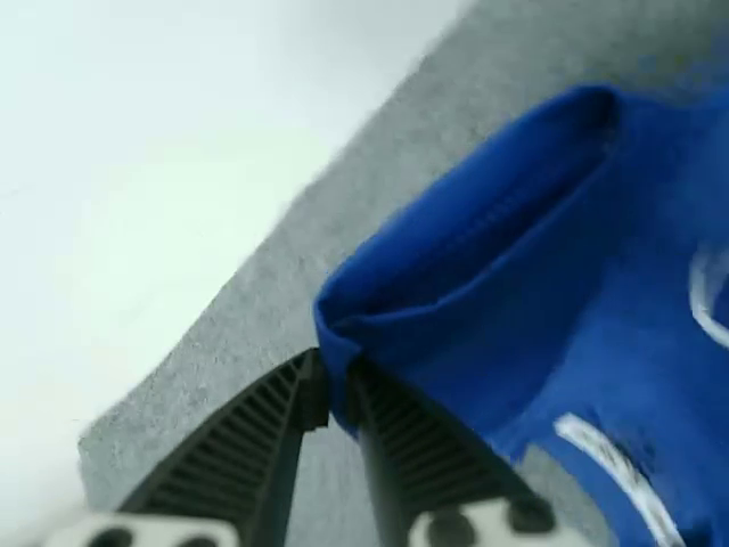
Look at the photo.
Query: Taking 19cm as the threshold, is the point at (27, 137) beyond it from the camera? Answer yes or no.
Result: Yes
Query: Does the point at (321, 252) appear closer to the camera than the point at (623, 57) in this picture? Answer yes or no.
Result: No
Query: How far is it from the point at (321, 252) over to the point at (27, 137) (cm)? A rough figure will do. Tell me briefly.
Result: About 19cm.
